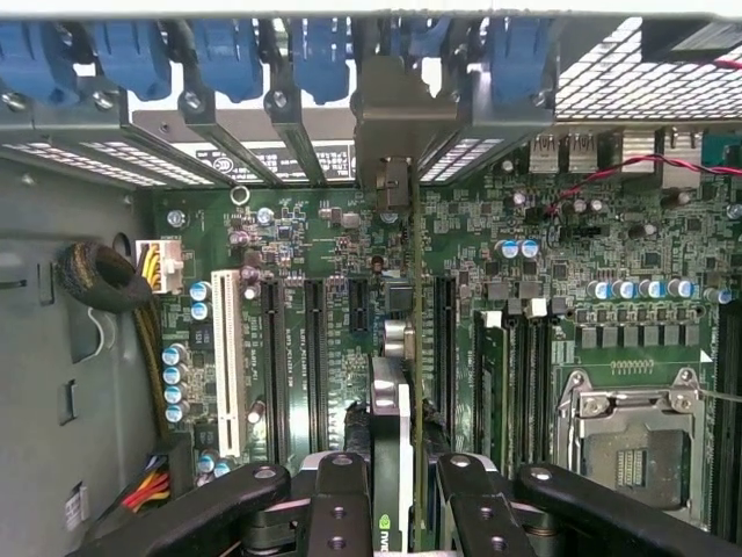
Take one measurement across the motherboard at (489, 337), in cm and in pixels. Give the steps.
True size ≈ 27.5 cm
Opposite edges: (163, 319), (718, 351)
Size in the image = √((718 - 163)² + (351 - 319)²) = 556 px
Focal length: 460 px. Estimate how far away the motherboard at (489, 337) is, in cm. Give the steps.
Depth = focal length × true size / size in the image = 460 × 27.5 / 556 = 22.8 cm
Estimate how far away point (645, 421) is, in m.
0.224
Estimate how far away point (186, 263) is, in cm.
21.5
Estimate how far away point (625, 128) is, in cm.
18.8
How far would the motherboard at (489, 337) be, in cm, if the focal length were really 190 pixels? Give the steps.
Depth = focal length × true size / size in the image = 190 × 27.5 / 556 = 9.4 cm
